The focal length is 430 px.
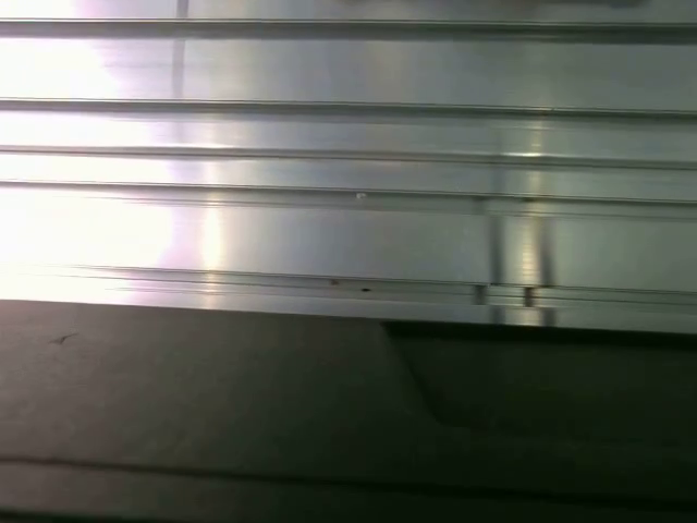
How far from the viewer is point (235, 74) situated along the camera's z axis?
0.193 meters
